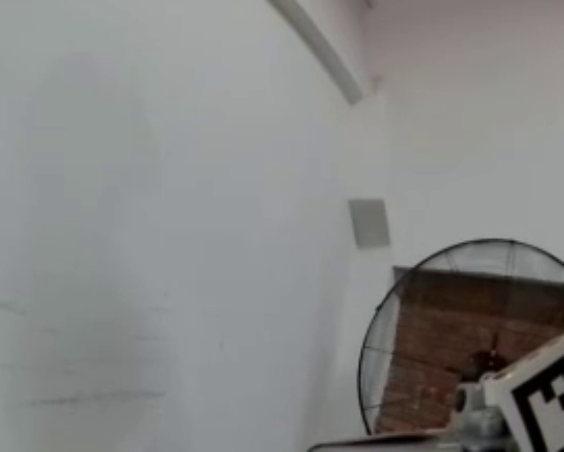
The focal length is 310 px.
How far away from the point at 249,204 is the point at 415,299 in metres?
1.002

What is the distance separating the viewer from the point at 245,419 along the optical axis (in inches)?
30.51

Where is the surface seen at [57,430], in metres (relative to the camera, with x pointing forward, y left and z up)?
(0.328, 0.333, -0.316)

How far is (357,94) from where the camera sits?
1.497 meters

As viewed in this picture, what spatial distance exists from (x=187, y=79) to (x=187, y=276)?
424 millimetres

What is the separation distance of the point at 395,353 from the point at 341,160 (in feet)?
2.763

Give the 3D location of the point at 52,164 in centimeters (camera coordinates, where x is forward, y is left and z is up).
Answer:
(39.5, 32.2, 11.5)

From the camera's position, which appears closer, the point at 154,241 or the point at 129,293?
the point at 129,293

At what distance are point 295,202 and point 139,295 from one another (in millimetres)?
619

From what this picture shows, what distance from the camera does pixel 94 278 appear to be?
1.415 ft

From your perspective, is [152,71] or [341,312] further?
[341,312]

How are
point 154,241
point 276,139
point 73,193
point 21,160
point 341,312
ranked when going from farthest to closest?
point 341,312 > point 276,139 > point 154,241 > point 73,193 > point 21,160

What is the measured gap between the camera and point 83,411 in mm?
377

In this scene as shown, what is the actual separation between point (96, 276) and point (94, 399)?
21.8cm

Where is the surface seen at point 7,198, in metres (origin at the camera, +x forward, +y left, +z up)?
(0.328, 0.358, 0.067)

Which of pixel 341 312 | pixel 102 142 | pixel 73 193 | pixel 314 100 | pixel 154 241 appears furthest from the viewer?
pixel 341 312

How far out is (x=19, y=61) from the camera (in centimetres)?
36.5

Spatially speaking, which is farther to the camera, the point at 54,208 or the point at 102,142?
the point at 102,142

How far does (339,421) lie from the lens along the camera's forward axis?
1269 mm

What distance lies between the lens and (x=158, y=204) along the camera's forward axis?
0.565 meters

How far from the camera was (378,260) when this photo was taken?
1423mm

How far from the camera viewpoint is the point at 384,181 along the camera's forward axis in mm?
1450

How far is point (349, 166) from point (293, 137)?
500 mm
